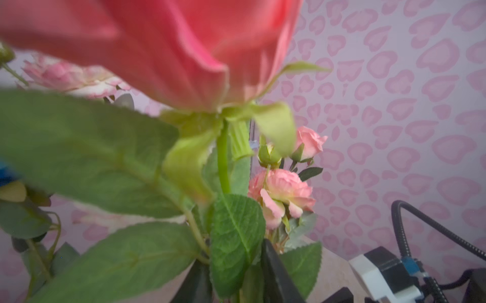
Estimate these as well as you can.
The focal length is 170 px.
1. quick one: in the image, would the pink rosebud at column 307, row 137 go down or up to get to the bloom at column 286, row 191? Return JSON.
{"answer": "down"}
2. Would the gripper be described as being to the right of the bloom? Return JSON.
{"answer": false}
3. Moving left or right — which one takes the gripper away from the pink rosebud? Return JSON.
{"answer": "left"}
4. Does a forward translation of 20 centimeters leave the gripper's fingertips short of the point level with the bloom? Return JSON.
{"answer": false}
